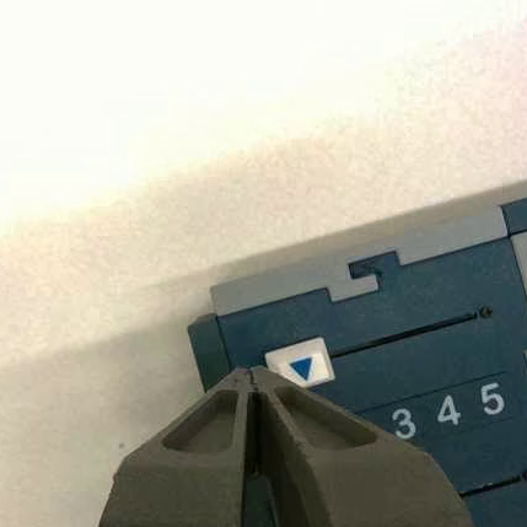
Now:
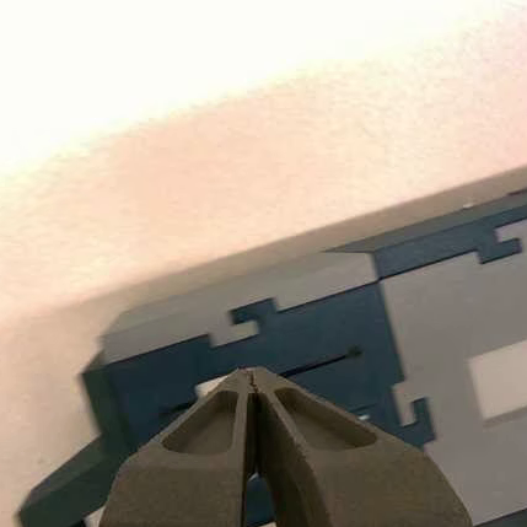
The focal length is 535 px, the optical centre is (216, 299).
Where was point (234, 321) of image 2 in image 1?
[354, 274]
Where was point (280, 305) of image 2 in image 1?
[404, 258]
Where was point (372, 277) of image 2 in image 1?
[503, 231]
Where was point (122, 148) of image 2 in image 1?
[215, 124]
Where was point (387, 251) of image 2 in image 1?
[519, 205]
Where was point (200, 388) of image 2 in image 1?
[315, 345]
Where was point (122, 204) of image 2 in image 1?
[213, 180]
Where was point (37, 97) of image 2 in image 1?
[133, 74]
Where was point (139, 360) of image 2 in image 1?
[252, 313]
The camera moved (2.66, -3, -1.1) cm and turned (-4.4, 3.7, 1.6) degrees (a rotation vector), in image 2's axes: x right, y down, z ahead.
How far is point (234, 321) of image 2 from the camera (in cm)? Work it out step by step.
Same point in image 1: (354, 274)
Lens distortion: small
With the camera's turn undone = (354, 274) rotated by (4.4, -3.7, -1.6) degrees = (317, 230)
Parallax in y = 230 - 321 = -91 px
Pixels from centre = 230 - 299 = -69 px
Depth = (focal length * move down - pixels from centre * move ahead) / parallax = (535 * (-3) - (-69) * (-1.1)) / (-91) = (-1605 - 75.9) / (-91) = -1680.9 / (-91) = 18.5 cm
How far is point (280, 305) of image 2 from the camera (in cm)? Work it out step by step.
Same point in image 1: (404, 258)
Lens distortion: small
With the camera's turn undone = (404, 258) rotated by (4.4, -3.7, -1.6) degrees = (366, 213)
Parallax in y = 213 - 305 = -92 px
Pixels from centre = 213 - 299 = -86 px
Depth = (focal length * move down - pixels from centre * move ahead) / parallax = (535 * (-3) - (-86) * (-1.1)) / (-92) = (-1605 - 94.6) / (-92) = -1699.6 / (-92) = 18.5 cm
